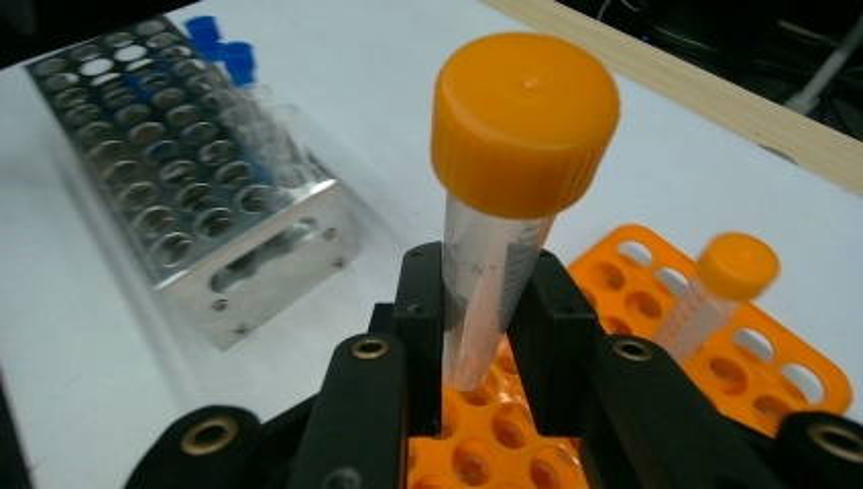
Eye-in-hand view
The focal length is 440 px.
[request] If the image were flipped left-to-right, on which side of the orange cap seen at column 737, row 261 would the orange-capped tube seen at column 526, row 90 be, left or right?
[reply] right
[request] In a re-render with exponential distance fog, which would show weaker contrast, the orange cap seen at column 737, row 261 or the orange-capped tube?
[reply] the orange cap
[request] Would denying that the orange-capped tube is to the left of the orange cap seen at column 737, row 261 be a mistake?
[reply] yes
